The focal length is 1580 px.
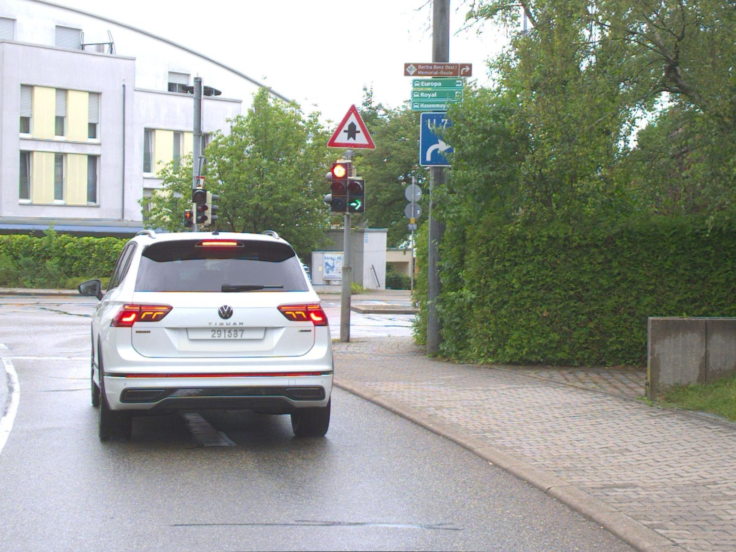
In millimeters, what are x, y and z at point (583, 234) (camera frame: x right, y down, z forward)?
(2698, -517, 19773)

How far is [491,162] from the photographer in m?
20.4

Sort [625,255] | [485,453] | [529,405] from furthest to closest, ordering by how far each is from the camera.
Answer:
[625,255], [529,405], [485,453]

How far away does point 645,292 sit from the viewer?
19523 mm

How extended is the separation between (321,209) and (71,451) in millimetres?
43782

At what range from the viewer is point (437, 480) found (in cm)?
1052

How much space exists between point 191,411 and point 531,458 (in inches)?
97.5

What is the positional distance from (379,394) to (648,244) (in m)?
4.91

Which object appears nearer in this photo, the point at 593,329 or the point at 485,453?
the point at 485,453

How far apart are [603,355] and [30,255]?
1627 inches

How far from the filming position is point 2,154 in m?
66.3

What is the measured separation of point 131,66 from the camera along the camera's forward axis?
7116cm

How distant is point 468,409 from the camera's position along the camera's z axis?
14816 mm

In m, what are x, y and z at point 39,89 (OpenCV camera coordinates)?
(-13.99, -7.88, 66.91)

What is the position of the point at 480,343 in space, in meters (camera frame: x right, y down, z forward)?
(1.50, 0.90, 21.09)

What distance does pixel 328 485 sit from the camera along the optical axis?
1031 cm

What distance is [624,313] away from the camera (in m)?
19.7

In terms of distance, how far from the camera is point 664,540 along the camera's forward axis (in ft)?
26.9

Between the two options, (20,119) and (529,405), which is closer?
(529,405)

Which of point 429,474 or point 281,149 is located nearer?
point 429,474

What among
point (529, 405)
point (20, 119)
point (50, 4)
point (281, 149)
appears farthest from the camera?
point (50, 4)

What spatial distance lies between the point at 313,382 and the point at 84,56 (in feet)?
195

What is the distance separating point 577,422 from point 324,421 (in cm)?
254
